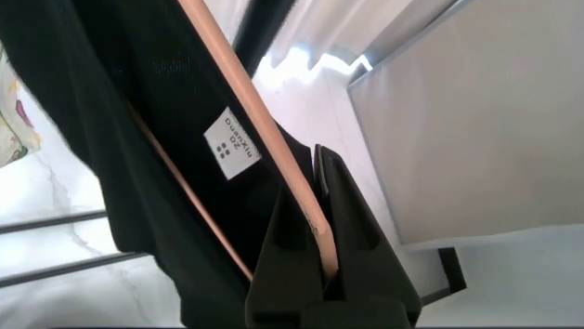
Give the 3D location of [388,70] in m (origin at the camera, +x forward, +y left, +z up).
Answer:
(1.324, -0.426, 0.417)

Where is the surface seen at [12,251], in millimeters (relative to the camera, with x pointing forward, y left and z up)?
(808, 778, -242)

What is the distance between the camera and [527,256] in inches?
40.37

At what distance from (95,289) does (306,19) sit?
3.864 ft

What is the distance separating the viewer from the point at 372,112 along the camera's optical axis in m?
1.424

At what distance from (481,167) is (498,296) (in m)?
0.520

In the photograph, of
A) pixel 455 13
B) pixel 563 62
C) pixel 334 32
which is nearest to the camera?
pixel 563 62

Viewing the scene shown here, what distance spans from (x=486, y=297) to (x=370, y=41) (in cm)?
117.4

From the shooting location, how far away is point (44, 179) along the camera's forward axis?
0.885 m

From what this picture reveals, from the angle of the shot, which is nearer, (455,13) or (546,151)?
(546,151)

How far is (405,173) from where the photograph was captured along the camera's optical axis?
129.9 centimetres

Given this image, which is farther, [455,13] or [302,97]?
[302,97]

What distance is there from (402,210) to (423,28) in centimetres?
76.4

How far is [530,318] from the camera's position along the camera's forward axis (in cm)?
95.6

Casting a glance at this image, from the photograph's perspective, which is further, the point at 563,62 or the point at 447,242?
the point at 447,242

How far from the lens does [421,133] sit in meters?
1.216

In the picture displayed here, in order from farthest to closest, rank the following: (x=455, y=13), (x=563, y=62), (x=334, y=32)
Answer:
(x=334, y=32)
(x=455, y=13)
(x=563, y=62)

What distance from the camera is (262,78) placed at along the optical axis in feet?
4.323

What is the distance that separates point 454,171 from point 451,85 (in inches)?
12.32

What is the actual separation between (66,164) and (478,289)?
61.80 inches

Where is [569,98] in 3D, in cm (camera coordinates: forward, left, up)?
(81.4, -75.7, 18.1)

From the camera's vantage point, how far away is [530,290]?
102.8cm

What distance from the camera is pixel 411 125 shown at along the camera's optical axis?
1.250m
